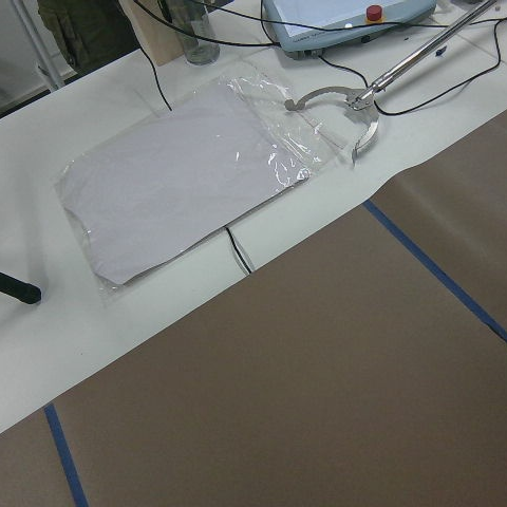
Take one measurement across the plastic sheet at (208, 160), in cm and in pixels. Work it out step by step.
True size: about 38.0 cm
Endpoints: (85, 230), (292, 114)
Size in pixels = sqrt((292 - 85)^2 + (230 - 114)^2) = 237 px
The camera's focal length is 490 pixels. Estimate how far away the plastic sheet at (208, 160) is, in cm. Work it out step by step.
Distance = focal length * true size / size in pixels = 490 * 38.0 / 237 = 78.6 cm
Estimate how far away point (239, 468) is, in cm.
43.7
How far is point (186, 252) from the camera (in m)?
0.704
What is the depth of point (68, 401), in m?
0.494
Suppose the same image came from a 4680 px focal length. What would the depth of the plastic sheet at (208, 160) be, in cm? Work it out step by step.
Distance = focal length * true size / size in pixels = 4680 * 38.0 / 237 = 750.4 cm
